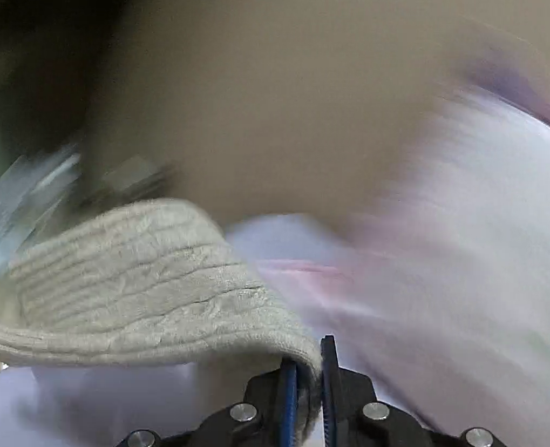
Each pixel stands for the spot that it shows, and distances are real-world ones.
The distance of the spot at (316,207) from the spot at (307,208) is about 1.3 centimeters.
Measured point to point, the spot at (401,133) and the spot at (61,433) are 42.1 centimeters apart.
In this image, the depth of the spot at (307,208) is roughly 43.9 centimeters.
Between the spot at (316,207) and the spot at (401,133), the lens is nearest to the spot at (401,133).
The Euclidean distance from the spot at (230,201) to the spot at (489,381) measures 39.6 centimeters.
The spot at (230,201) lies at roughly 48.1 centimeters from the camera.
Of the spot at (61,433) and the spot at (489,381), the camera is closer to the spot at (61,433).
